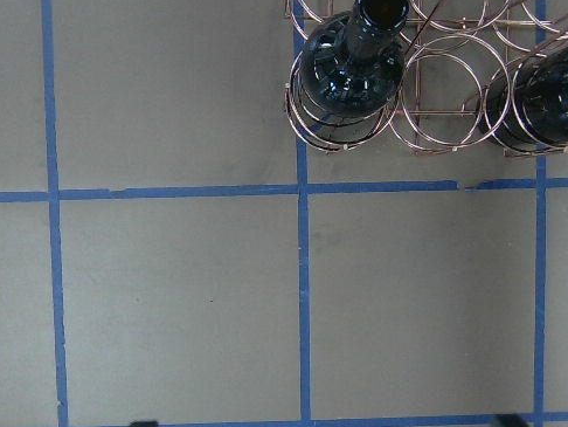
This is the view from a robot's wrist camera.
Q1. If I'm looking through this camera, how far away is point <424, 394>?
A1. Approximately 54.3 centimeters.

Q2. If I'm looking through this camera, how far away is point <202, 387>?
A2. Approximately 54.0 centimeters.

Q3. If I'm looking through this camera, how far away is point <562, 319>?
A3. Approximately 54.2 centimeters.

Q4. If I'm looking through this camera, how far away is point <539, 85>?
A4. Approximately 39.7 centimeters.

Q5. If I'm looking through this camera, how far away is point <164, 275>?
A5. Approximately 53.5 centimeters.

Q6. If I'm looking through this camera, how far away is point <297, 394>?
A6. Approximately 54.1 centimeters.

